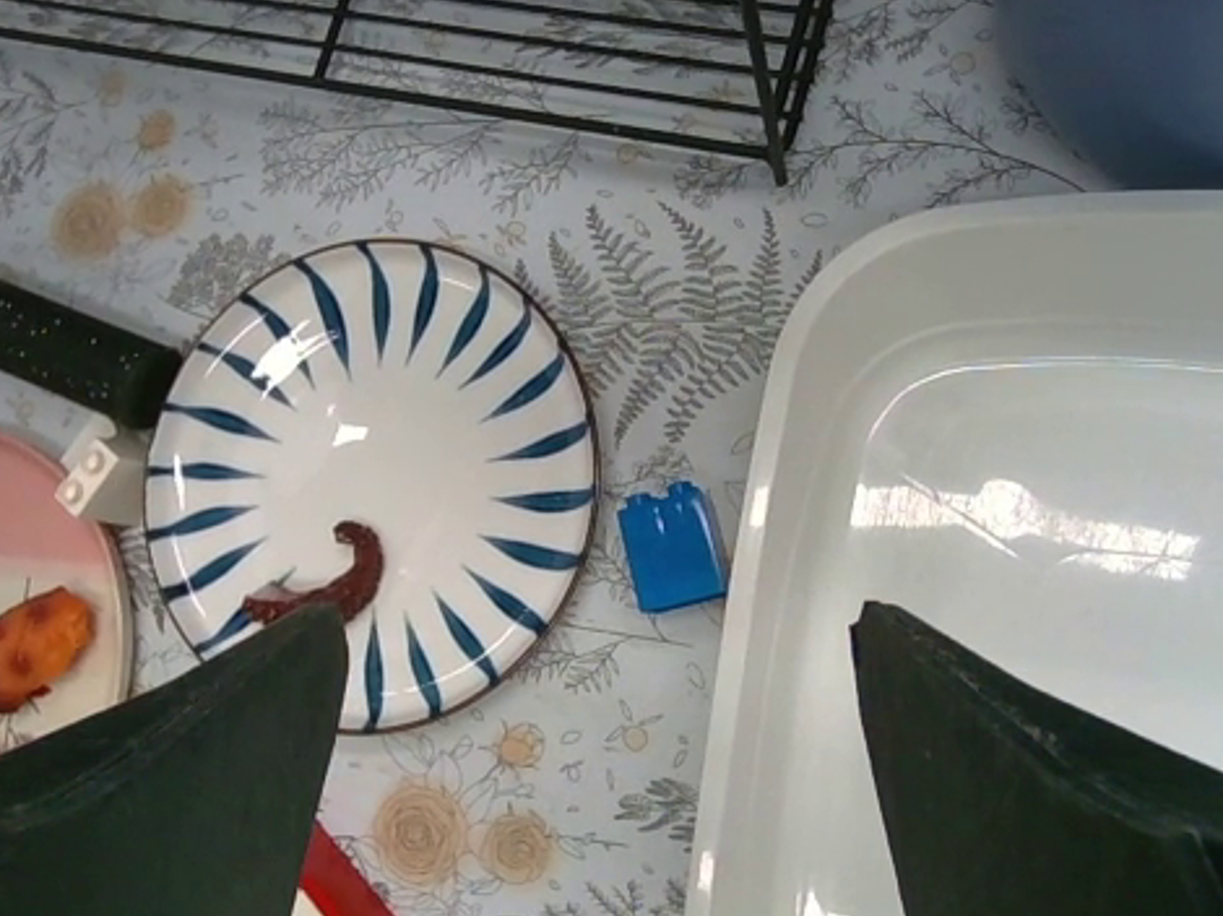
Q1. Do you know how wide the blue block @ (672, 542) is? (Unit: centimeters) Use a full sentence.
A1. The true width of the blue block @ (672, 542) is 3.4 cm.

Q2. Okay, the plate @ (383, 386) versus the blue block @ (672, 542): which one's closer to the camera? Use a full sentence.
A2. Of the plate @ (383, 386) and the blue block @ (672, 542), the camera is closer to the blue block.

